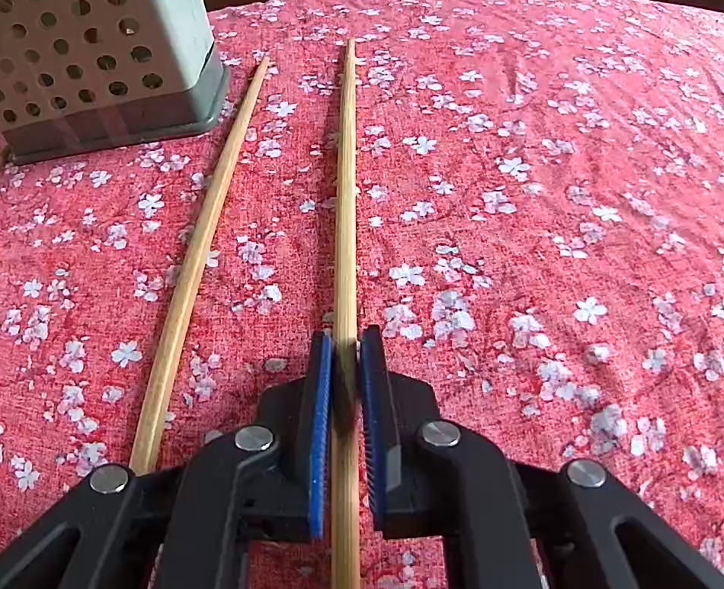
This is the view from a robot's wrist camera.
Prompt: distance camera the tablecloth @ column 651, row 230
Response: Maybe 14.7 cm.

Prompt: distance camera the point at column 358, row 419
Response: Maybe 12.0 cm.

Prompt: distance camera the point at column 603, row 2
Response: Maybe 25.1 cm.

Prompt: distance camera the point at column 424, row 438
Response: Maybe 7.8 cm.

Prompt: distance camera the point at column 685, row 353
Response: Maybe 12.1 cm.

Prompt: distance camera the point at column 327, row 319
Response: Maybe 14.0 cm.

